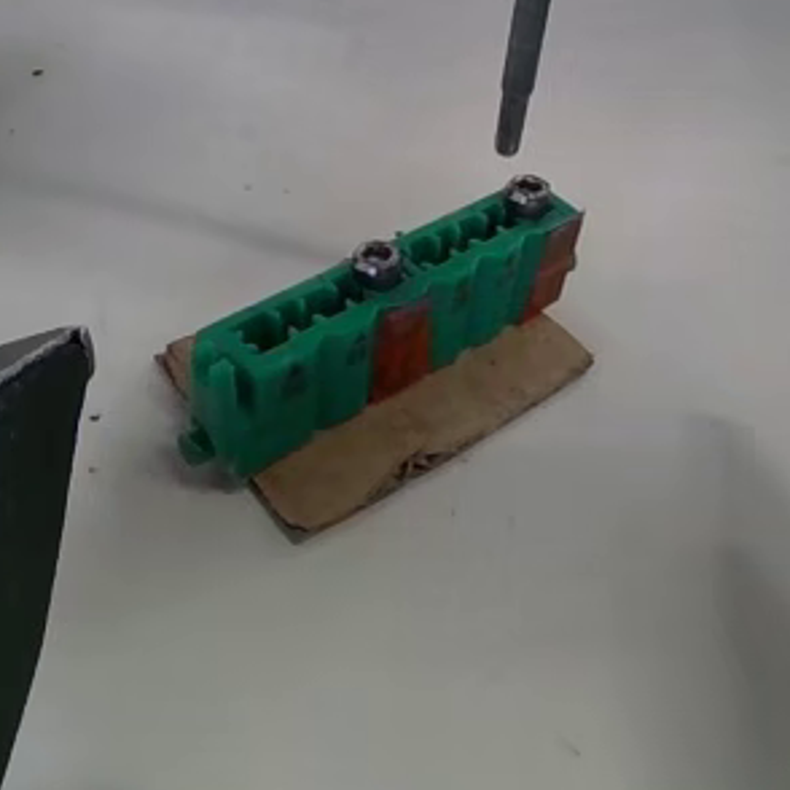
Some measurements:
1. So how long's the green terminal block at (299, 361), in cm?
4.8
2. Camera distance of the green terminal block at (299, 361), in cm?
10.0
